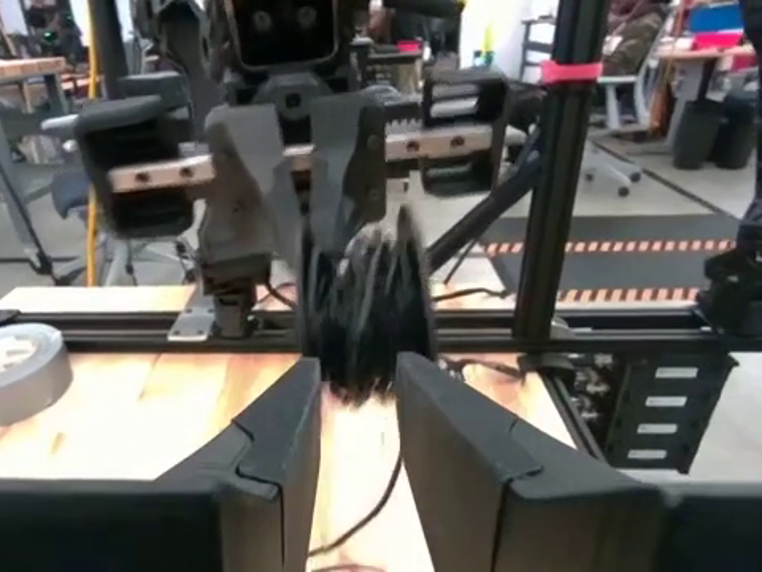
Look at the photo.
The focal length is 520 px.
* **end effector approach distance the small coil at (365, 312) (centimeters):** 3.8
